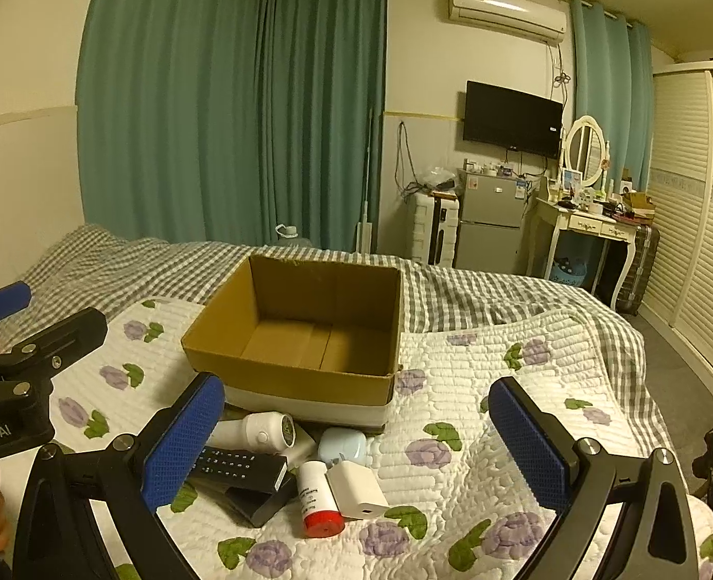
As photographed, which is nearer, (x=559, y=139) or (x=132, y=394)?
(x=132, y=394)

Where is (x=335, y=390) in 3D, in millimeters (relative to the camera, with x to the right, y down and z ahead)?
(-19, 92, 282)

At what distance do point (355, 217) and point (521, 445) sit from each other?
2.324 meters

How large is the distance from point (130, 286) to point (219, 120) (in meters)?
1.518

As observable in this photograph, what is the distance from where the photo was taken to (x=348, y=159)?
7.087 ft

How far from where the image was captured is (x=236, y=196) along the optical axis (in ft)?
6.403

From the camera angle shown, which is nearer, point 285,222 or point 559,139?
point 559,139

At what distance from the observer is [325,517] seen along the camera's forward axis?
219 mm

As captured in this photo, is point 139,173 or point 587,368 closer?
point 587,368

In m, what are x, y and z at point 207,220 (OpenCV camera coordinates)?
(-0.855, -0.397, 1.654)

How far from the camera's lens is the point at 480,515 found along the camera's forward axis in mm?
202

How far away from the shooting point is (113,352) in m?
0.358

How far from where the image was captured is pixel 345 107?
1999 millimetres

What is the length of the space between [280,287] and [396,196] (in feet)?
6.169

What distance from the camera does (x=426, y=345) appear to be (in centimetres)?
45.2

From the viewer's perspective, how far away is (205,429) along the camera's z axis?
0.089m

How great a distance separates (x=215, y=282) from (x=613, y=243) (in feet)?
8.311

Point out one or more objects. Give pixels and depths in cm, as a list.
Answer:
- black remote (240, 466): 24.5 cm
- red cap (324, 525): 21.6 cm
- pale blue case (341, 445): 30.3 cm
- white charger block (356, 489): 25.0 cm
- flowered quilt (487, 453): 27.4 cm
